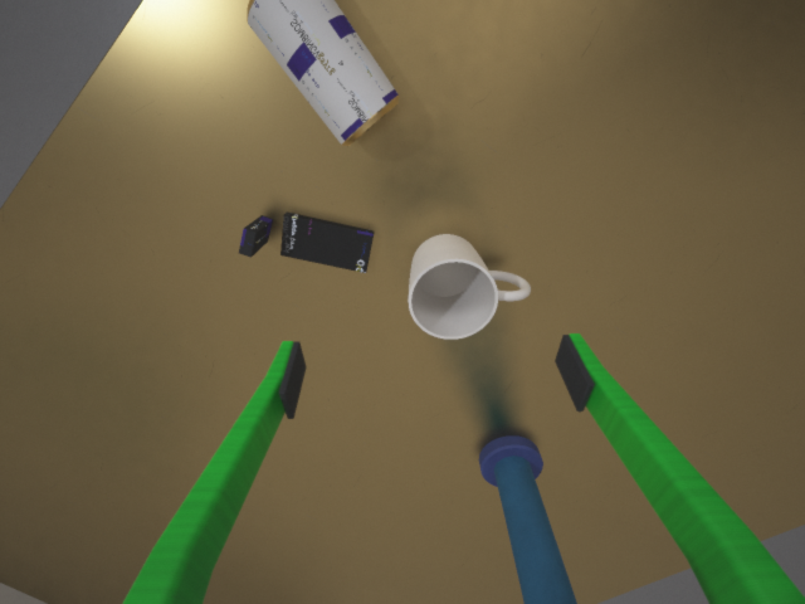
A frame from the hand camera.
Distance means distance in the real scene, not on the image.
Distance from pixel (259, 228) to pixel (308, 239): 5 cm
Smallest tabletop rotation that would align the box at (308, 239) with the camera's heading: 79°
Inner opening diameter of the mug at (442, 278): 8 cm
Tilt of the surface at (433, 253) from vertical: 2°
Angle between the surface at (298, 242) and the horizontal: 0°
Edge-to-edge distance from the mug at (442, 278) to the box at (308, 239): 5 cm
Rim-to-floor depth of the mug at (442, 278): 8 cm
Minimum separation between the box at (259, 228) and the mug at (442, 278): 16 cm
